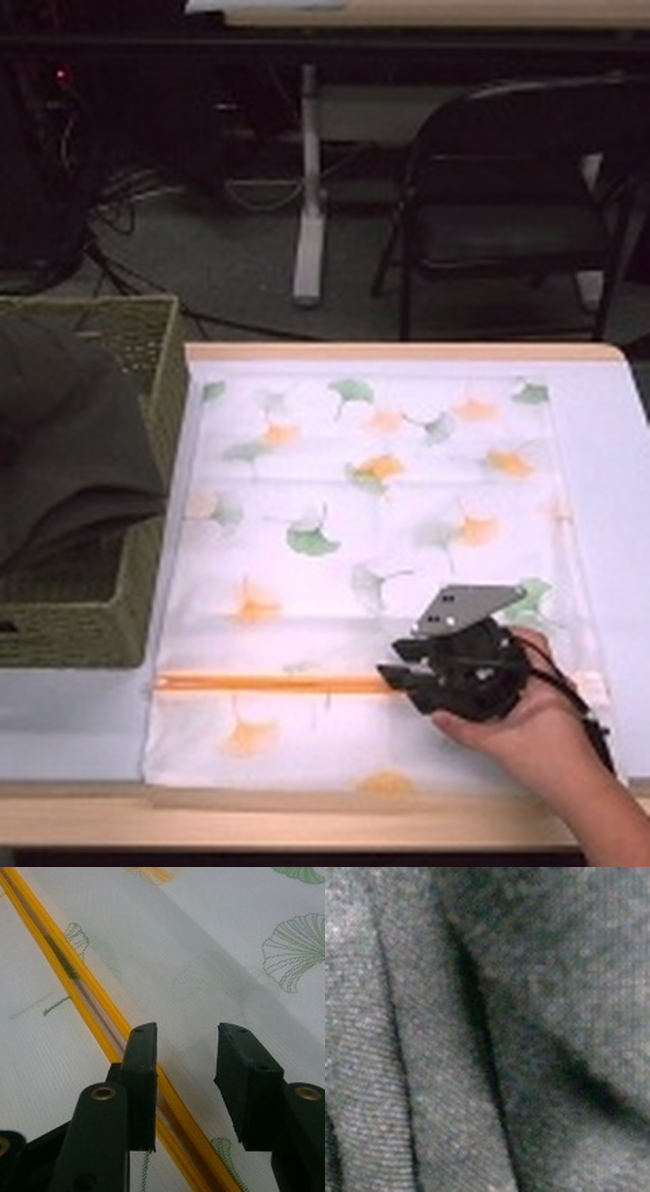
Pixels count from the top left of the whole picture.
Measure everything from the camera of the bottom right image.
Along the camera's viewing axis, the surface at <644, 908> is 5.4 centimetres out.
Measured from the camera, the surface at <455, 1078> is 6.0 centimetres away.
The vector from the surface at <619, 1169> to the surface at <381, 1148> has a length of 3.1 centimetres.
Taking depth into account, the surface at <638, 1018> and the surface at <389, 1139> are 3.4 centimetres apart.
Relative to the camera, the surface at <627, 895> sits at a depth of 5.4 centimetres.
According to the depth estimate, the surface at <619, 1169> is 6.2 centimetres from the camera.
